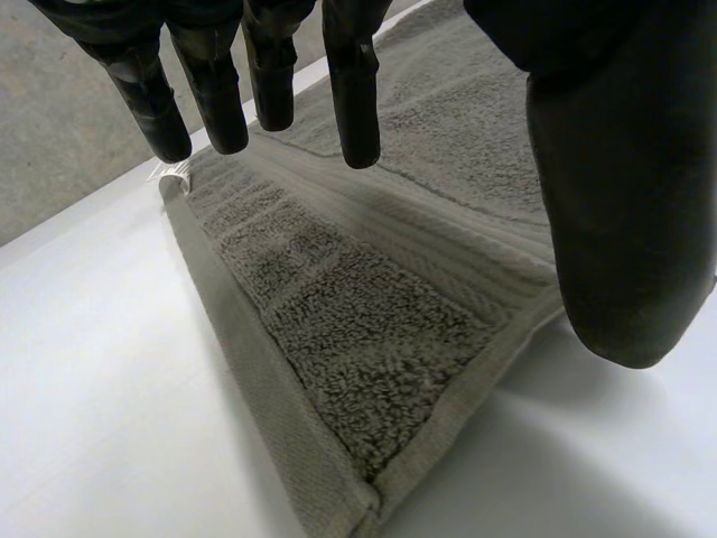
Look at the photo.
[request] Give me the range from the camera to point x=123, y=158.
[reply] 59.3 cm.
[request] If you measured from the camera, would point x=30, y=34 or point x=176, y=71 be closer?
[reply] Point x=30, y=34.
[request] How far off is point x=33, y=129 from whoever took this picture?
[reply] 53.5 cm.
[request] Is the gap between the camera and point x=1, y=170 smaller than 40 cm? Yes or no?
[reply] No.
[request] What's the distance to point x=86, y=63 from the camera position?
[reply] 53.8 cm.
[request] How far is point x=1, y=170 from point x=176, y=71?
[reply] 24.7 cm.
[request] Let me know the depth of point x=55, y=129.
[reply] 54.6 cm.
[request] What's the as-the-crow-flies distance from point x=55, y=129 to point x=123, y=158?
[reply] 8.1 cm.
